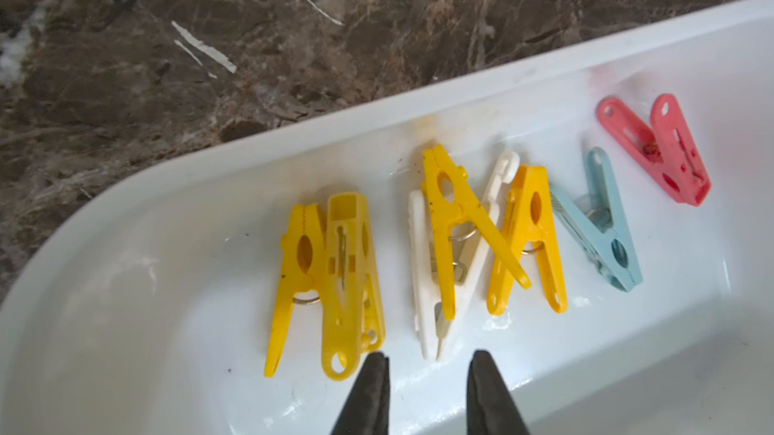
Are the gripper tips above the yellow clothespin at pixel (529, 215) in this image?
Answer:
No
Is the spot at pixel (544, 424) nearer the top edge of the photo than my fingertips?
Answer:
No
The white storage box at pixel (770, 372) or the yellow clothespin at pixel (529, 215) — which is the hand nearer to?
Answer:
The yellow clothespin
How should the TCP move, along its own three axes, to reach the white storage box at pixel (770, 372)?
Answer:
14.6 cm to the right / 5.7 cm down / 4.1 cm forward
